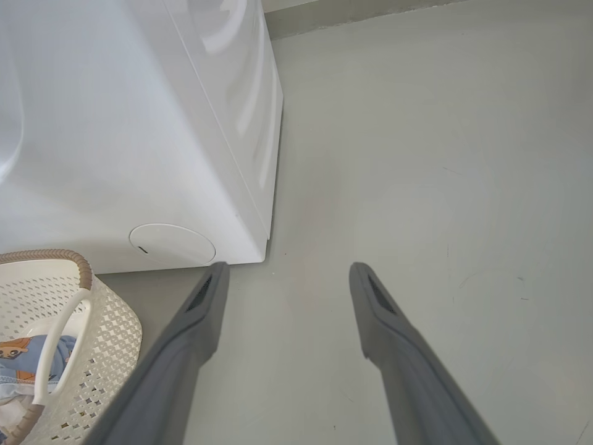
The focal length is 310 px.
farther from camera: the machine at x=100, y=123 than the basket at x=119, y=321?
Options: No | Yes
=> No
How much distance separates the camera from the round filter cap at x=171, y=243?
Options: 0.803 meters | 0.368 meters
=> 0.368 meters
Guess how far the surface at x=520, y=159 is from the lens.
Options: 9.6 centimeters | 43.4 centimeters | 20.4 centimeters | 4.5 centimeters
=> 43.4 centimeters
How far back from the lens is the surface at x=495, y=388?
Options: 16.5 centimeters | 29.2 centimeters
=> 29.2 centimeters
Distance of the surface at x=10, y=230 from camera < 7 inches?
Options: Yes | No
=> No
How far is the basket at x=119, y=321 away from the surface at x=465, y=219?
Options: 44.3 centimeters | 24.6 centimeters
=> 44.3 centimeters
